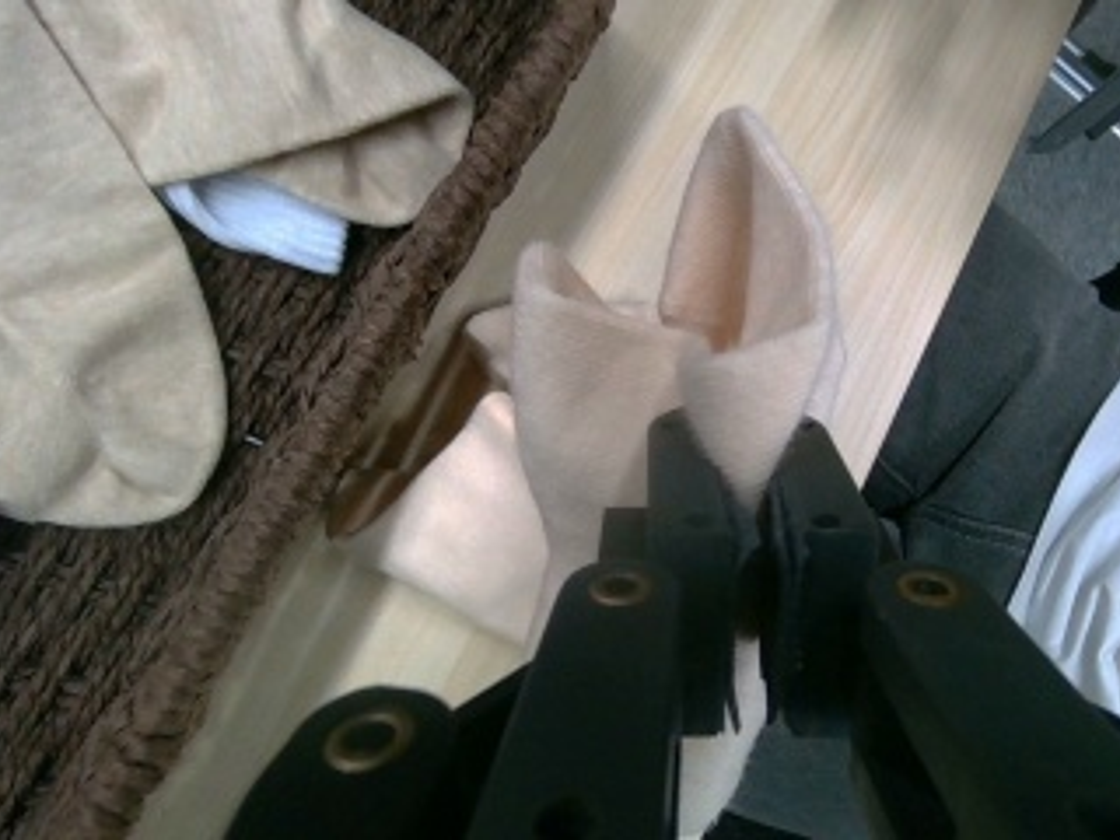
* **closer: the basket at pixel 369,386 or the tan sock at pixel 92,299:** the basket
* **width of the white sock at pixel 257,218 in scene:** 2.2 cm
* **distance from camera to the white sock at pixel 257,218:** 21.3 cm
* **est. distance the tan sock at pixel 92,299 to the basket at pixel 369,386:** 12.0 cm
